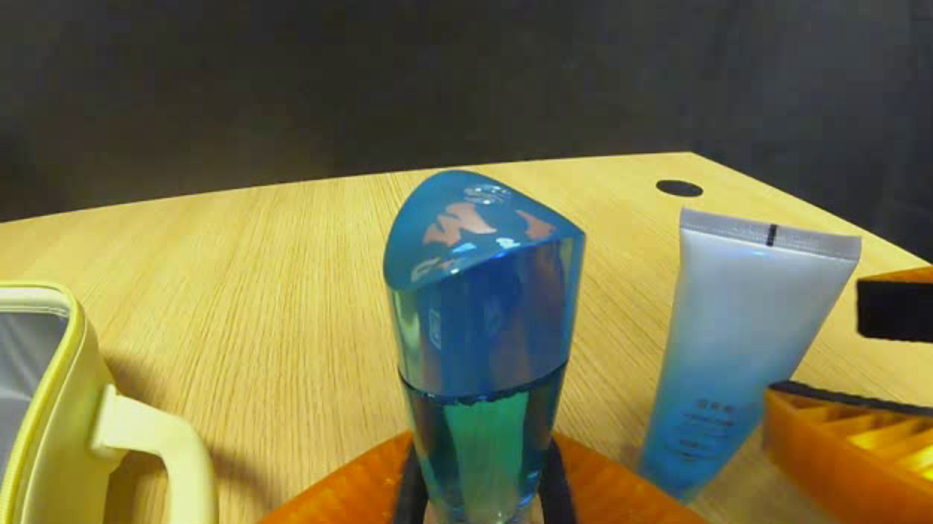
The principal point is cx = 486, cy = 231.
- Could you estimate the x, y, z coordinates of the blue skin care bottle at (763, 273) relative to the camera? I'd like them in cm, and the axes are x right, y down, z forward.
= (7.1, 1.2, 10.8)
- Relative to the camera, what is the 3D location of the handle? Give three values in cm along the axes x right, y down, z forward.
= (-13.9, 8.7, 13.6)
